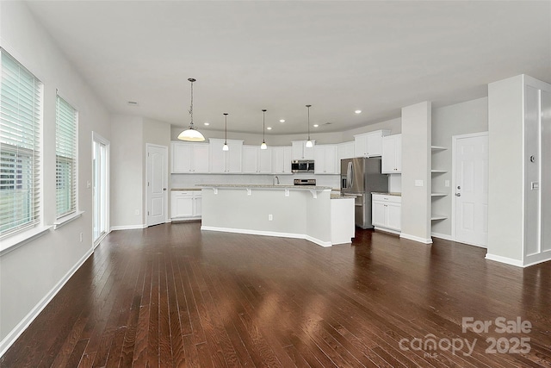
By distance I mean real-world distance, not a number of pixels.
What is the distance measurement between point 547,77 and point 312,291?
464 cm

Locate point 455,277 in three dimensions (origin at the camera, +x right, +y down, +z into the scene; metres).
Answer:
(2.25, 1.18, 3.39)

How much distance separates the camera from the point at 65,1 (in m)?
2.33

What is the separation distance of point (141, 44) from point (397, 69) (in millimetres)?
3264

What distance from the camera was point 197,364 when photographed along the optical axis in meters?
1.79

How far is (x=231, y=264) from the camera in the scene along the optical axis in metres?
3.89

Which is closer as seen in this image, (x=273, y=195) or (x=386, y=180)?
(x=273, y=195)

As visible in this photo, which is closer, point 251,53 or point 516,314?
point 516,314

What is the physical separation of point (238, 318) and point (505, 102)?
4758 mm

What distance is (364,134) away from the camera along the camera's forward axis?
7.02 meters

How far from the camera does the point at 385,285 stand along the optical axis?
3135 mm

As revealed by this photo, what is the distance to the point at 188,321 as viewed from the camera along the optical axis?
234 centimetres

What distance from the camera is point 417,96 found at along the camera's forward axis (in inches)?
195

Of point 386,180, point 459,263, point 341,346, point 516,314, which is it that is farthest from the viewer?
point 386,180

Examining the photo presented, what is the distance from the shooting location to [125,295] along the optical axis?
286cm

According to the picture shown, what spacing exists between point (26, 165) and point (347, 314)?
10.6ft

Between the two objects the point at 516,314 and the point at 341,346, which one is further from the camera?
the point at 516,314

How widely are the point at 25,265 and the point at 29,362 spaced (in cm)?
86

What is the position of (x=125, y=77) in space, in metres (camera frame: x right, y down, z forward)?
(-2.25, -1.59, 4.05)

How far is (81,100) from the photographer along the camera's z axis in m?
4.02

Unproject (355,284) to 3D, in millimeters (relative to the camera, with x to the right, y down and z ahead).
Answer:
(934, 1181, 3168)

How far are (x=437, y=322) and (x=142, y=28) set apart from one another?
3.91m

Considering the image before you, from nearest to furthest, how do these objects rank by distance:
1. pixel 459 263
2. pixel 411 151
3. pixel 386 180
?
pixel 459 263 → pixel 411 151 → pixel 386 180
